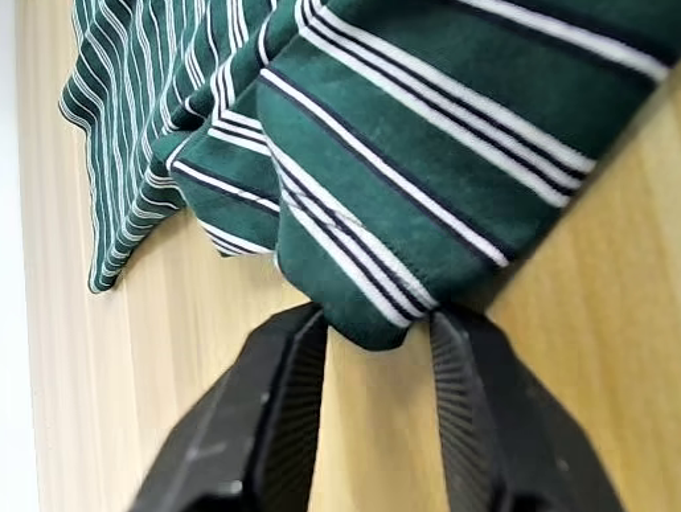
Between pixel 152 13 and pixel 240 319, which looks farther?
pixel 152 13

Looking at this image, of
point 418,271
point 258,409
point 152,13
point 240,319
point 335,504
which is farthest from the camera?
point 152,13

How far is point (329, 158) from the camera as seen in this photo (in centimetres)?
9.5

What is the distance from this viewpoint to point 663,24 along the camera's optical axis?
0.064 m

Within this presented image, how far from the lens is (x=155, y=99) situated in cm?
22.9

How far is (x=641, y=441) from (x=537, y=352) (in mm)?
24

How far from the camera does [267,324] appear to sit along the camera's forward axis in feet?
0.254

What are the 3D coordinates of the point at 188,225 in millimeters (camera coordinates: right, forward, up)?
(-77, 212, 15)

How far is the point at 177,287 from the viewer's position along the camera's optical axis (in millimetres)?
221

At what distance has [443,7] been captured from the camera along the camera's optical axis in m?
0.074

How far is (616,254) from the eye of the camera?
72 mm

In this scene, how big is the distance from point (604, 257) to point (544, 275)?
1.1 centimetres

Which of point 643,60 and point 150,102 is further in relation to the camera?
point 150,102

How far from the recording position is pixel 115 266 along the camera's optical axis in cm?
28.9

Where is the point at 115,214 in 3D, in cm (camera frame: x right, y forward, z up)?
(-15.1, 28.5, 2.7)

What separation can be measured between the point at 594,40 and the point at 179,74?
17.7 cm

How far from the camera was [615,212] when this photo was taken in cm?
7.2

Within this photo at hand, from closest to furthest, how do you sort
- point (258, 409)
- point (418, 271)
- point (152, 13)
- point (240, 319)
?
point (258, 409) → point (418, 271) → point (240, 319) → point (152, 13)

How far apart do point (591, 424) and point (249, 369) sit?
0.067 meters

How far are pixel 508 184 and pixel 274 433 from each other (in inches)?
2.41

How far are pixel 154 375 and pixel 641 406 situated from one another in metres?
0.249

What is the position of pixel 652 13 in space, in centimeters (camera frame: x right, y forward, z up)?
(5.2, 6.4, 4.0)

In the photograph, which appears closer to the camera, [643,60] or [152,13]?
[643,60]
